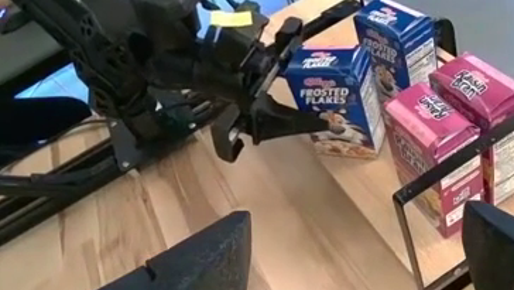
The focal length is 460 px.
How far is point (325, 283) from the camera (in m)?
0.466
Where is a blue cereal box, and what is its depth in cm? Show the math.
Location: (328, 71)
Opposite edges: (303, 110), (376, 94)
Span in the image = sqrt((376 - 303)**2 + (110 - 94)**2) = 75 px
Physical span ~ 7.6 cm
Distance from the camera = focal length * physical span / span in the image = 460 * 7.6 / 75 = 46.6 cm
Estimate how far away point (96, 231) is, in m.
0.605
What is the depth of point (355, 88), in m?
0.428
